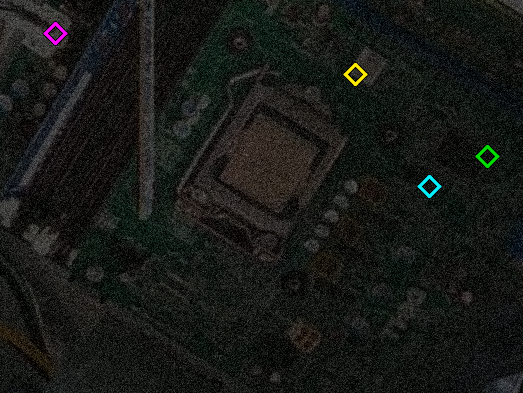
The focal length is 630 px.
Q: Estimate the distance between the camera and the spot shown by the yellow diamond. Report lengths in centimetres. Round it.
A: 27
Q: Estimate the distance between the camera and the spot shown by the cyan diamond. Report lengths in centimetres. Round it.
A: 28
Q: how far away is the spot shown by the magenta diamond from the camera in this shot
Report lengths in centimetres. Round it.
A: 24
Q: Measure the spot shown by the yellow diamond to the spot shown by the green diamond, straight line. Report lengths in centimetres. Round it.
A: 7
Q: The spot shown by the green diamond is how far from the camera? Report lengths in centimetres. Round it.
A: 27
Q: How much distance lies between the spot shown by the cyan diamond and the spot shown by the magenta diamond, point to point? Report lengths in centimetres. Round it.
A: 17
